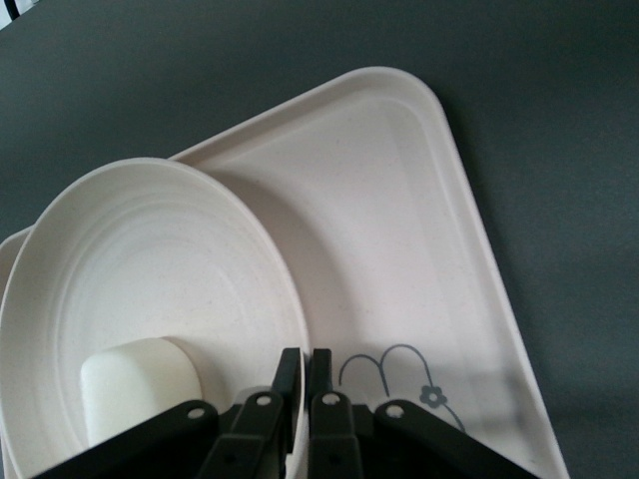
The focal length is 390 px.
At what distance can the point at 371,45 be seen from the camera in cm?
18.7

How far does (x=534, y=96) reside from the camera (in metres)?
0.158

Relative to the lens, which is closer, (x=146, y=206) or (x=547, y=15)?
(x=547, y=15)

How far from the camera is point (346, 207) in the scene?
7.13 inches

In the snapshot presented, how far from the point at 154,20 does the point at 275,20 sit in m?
0.090

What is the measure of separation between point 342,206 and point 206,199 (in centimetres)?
6.5

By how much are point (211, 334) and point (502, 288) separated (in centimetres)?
13.1

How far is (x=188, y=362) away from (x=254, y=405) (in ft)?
0.265

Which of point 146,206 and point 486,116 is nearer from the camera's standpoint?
point 486,116

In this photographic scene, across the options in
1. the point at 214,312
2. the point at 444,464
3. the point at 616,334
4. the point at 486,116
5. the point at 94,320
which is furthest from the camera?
the point at 94,320

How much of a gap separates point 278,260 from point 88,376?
101mm

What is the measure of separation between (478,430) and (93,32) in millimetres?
329

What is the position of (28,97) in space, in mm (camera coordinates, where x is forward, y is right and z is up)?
(282, -217, 106)

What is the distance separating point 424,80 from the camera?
0.175 meters

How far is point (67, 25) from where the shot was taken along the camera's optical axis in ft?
0.900

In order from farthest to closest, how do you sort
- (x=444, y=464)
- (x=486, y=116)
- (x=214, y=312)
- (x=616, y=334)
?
(x=214, y=312), (x=486, y=116), (x=616, y=334), (x=444, y=464)

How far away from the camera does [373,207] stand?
176mm

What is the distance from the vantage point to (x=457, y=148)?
16.7 centimetres

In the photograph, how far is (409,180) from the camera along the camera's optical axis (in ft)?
0.558

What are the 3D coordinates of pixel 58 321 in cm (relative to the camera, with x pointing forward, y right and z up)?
(20.9, -14.4, -4.4)

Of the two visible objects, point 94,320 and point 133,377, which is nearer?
point 133,377

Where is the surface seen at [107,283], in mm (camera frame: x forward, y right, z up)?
(205, -115, -23)

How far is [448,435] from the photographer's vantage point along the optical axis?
100 mm
